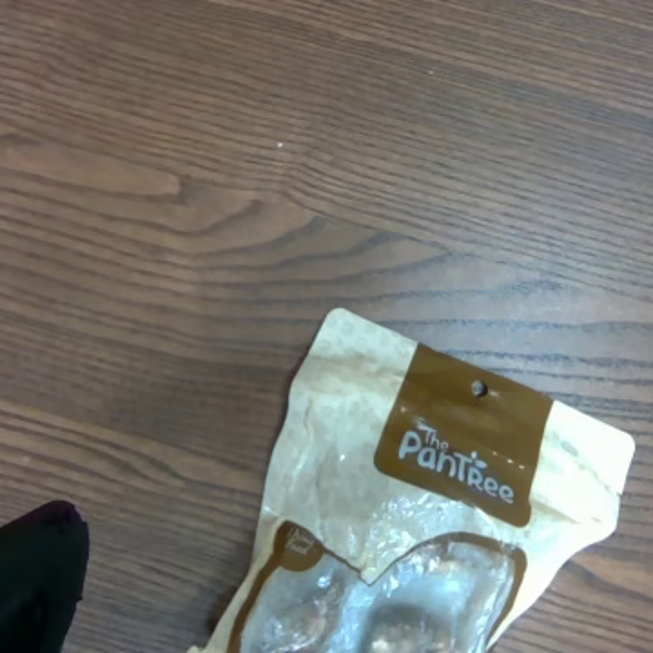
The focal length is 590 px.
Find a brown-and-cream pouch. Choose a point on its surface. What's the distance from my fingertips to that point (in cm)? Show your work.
Where the fingertips would meet: at (384, 537), depth: about 9.5 cm
Brown-and-cream pouch: at (447, 479), depth: about 24.7 cm
Forward = object depth - fingertip depth = 24.7 - 9.5 = 15.2 cm
Right of the fingertips: about 2.5 cm
Down from the fingertips: about 3.0 cm
Total distance = sqrt(forward^2 + right^2 + down^2) = sqrt(15.2^2 + 2.5^2 + 3.0^2) = 15.7 cm
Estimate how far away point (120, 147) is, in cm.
28.4
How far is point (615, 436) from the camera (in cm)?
27.9
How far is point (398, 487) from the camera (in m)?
0.24
